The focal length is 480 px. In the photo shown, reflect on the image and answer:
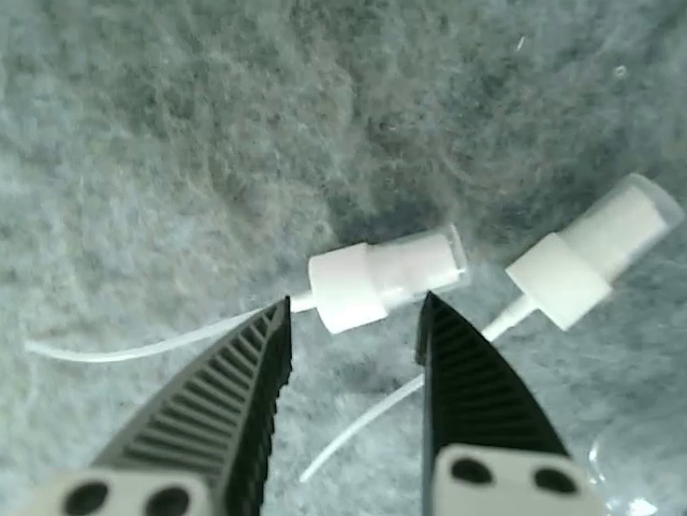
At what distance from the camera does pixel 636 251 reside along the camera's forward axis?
13.0 cm

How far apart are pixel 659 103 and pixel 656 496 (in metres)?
0.150

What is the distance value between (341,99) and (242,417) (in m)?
0.084

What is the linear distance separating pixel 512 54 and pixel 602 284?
6.4 cm

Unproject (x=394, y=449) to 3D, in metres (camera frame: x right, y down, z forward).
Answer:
(0.019, 0.069, 0.180)

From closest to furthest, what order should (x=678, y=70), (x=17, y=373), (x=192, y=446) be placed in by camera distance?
(x=192, y=446)
(x=678, y=70)
(x=17, y=373)

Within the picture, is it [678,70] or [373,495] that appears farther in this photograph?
[373,495]

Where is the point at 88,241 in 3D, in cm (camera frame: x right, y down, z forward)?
(-7.9, -0.7, 15.0)

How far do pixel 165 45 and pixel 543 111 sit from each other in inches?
3.97

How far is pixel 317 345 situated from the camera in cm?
16.2

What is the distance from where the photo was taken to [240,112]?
0.132 metres

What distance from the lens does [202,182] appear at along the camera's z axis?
141 mm

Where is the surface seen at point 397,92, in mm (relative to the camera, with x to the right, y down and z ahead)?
(14, -45, 128)

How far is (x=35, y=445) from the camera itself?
18.2cm

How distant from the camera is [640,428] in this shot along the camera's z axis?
0.567 feet

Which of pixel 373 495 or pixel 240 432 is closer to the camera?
pixel 240 432

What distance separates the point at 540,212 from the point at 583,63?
4.0cm

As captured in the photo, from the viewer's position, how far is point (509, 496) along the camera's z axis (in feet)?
0.231

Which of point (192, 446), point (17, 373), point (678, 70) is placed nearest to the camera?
point (192, 446)

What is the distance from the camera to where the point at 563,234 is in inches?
5.42

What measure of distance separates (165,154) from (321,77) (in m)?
0.049

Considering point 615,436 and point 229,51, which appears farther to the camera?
point 615,436

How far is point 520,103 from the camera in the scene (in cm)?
12.8
